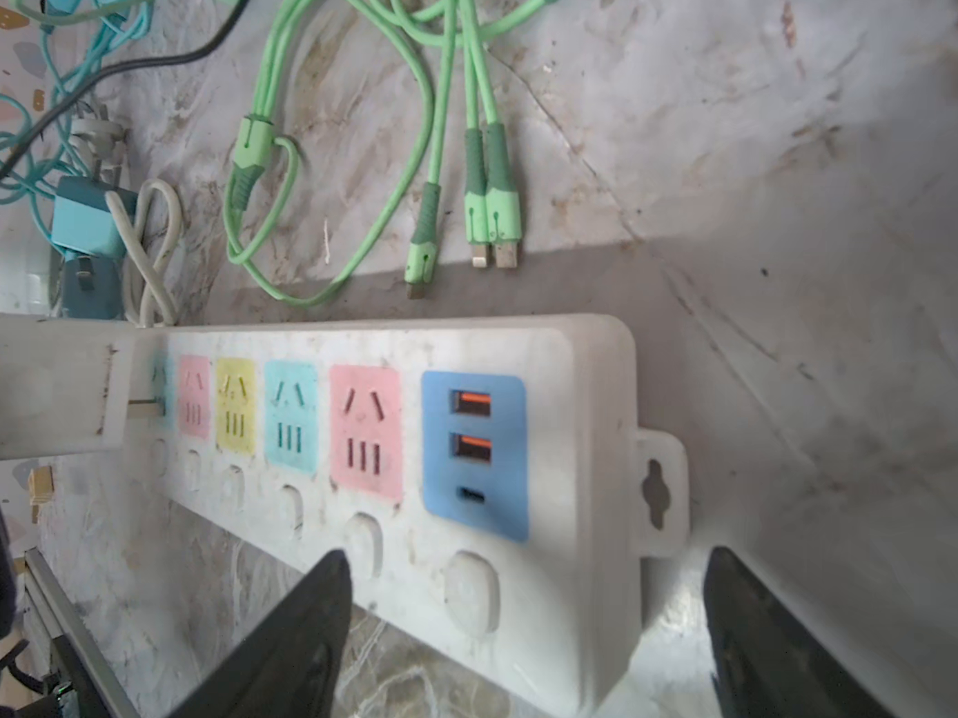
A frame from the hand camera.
| the power strip near (448,448) fingertip range | 30 mm. |
| jaw alignment to the mint green plug near (421,262) | 37 mm left / 32 mm up. |
| remaining gripper advance to the mint green plug near (421,262) | 82 mm. |
